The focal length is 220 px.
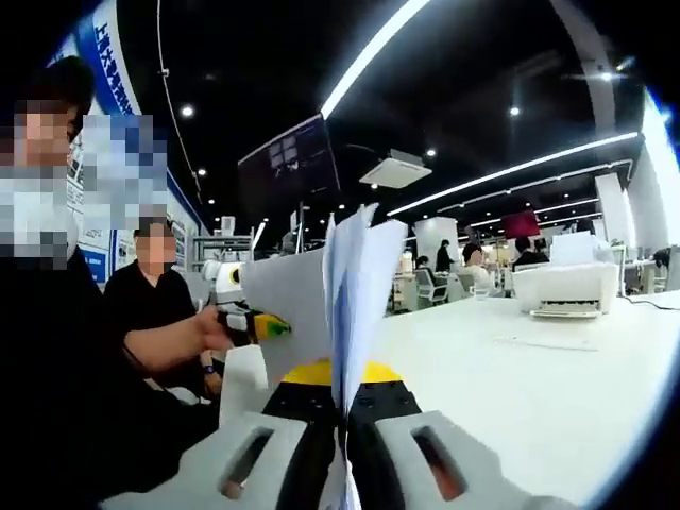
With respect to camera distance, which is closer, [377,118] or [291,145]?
[291,145]

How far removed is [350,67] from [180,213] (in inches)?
142.14

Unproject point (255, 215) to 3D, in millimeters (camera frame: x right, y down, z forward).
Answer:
(-435, -223, 1078)

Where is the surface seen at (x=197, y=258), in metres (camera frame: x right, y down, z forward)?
(-3.464, 0.004, 4.627)

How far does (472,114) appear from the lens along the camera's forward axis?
2.107m

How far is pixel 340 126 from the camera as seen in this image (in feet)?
8.614

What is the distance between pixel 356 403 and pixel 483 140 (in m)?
3.857

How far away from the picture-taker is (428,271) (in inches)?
141.27

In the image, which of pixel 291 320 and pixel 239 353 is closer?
pixel 291 320

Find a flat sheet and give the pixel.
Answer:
[542,342]

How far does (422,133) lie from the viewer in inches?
106.04

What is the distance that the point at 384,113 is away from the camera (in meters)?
2.349

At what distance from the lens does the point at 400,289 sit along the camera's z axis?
15.480 feet

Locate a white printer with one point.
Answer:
[570,286]

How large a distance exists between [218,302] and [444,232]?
606.2 centimetres

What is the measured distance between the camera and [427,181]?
4.125 meters

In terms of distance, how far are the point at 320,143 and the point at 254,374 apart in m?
0.817

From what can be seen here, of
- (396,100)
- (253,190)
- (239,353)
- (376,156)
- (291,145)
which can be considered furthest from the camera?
(376,156)

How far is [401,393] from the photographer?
0.241ft
